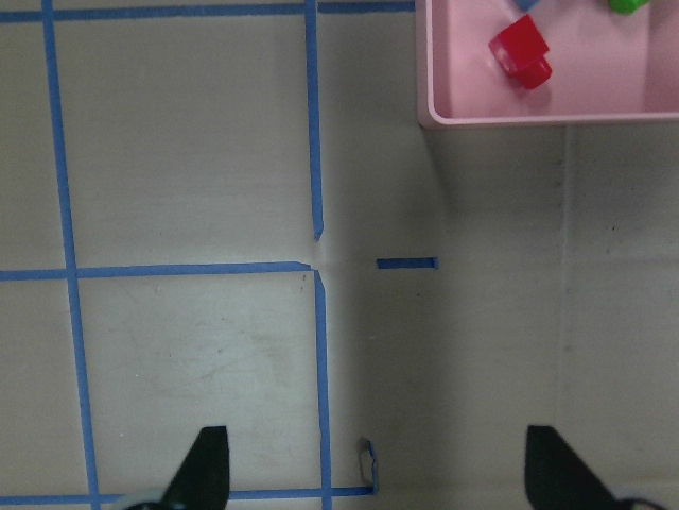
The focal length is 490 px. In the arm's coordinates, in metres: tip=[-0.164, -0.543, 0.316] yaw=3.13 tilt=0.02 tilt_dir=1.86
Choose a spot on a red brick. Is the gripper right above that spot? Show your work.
Red brick: at (519, 50)
Where the gripper would land: (353, 273)
Offset right in the image: about 0.144 m
Offset up in the image: about 0.199 m
Image right, in the arm's axes = (cos(yaw), sin(yaw)) = (cos(3.13), sin(3.13)) = (-1.000, 0.012)
Image up, in the arm's axes = (-sin(yaw), cos(yaw)) = (-0.012, -1.000)
Move = offset right * image right + offset up * image up = 0.144 * (-1.000, 0.012) + 0.199 * (-0.012, -1.000) = (-0.146, -0.197) m
Target = tip + move = (-0.164, -0.543) + (-0.146, -0.197) = (-0.310, -0.740) m
Distance to move = sqrt((-0.146)^2 + (-0.197)^2) = 0.245 m
Lined up (within 0.02 m)? 0.245 >= 0.02, so no
